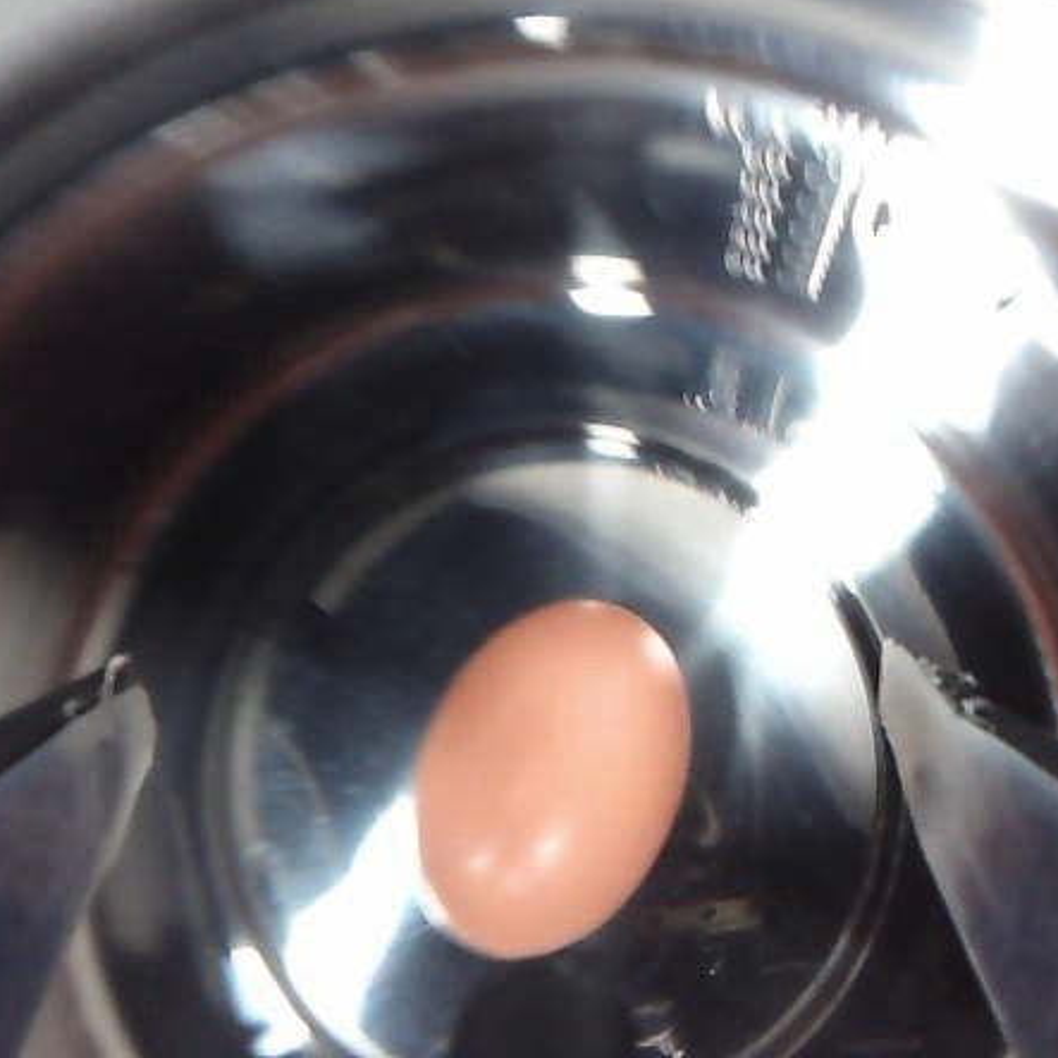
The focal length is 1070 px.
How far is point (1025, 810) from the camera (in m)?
0.104
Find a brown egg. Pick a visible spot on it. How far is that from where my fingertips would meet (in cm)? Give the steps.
Where the fingertips would meet: at (524, 688), depth: about 13.4 cm
Brown egg: at (550, 765), depth: about 16.7 cm
Forward = object depth - fingertip depth = 16.7 - 13.4 = 3.3 cm
Right of the fingertips: about 0.4 cm
Down from the fingertips: about 1.8 cm
Total distance = sqrt(forward^2 + right^2 + down^2) = sqrt(3.3^2 + 0.4^2 + 1.8^2) = 3.8 cm
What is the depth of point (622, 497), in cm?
24.0
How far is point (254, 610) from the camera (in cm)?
22.6
